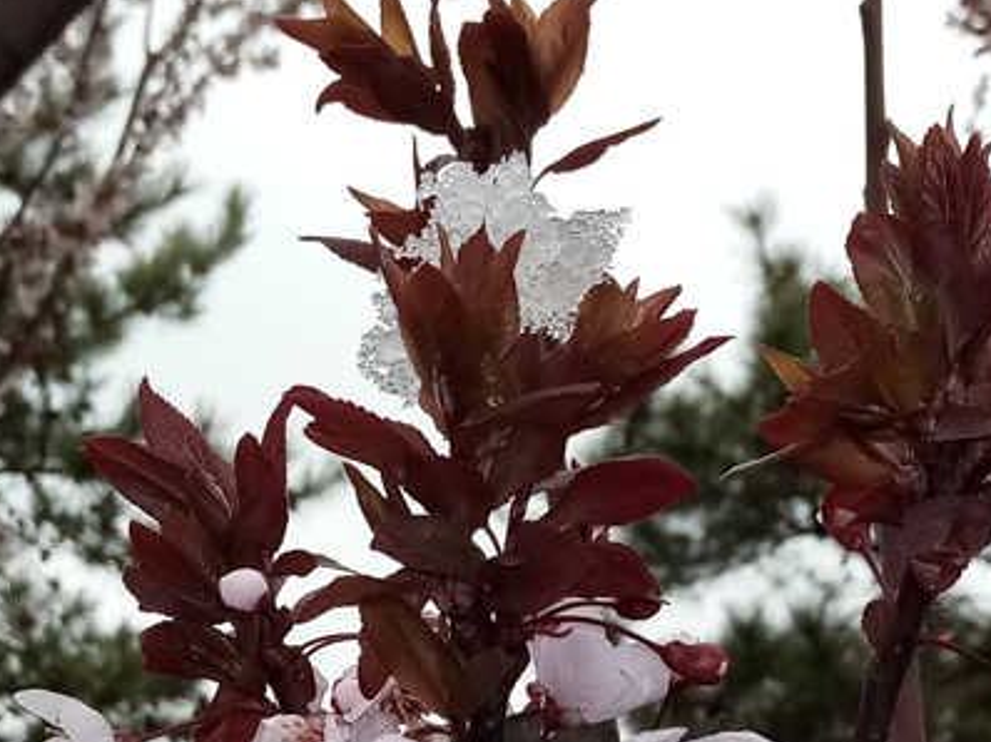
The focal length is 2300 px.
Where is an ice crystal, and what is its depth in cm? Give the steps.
Pixel: (501, 220)
Edges: (359, 349), (626, 212)
Span in pixels = √((626 - 359)² + (349 - 212)²) = 300 px
Physical span ≈ 3.0 cm
Depth = focal length × physical span / span in pixels = 2300 × 3.0 / 300 = 23.0 cm
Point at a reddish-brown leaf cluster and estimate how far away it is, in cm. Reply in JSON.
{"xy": [989, 372], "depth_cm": 22.4}
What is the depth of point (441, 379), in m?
0.217
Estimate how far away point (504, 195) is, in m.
0.230
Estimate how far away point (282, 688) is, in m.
0.251
